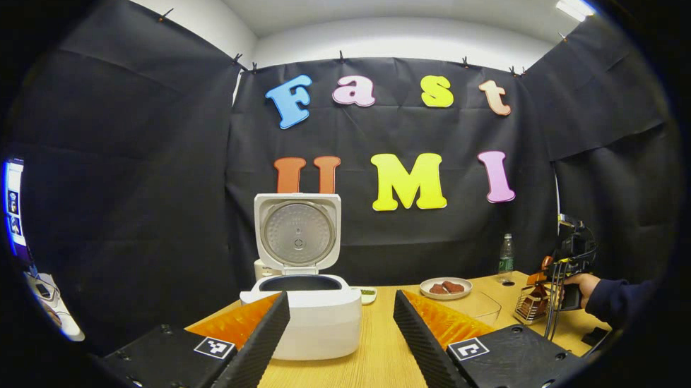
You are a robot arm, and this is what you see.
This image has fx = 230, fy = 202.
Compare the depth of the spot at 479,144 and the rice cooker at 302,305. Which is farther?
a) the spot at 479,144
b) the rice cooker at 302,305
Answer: a
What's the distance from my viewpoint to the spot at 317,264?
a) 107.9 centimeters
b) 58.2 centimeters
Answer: b
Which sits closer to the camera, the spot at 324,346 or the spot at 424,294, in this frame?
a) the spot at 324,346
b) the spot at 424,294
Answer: a
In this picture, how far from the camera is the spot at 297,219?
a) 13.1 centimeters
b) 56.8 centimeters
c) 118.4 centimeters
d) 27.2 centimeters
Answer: b
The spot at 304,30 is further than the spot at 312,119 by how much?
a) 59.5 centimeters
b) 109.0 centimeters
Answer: a
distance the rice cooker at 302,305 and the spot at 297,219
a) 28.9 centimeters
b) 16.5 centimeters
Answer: a
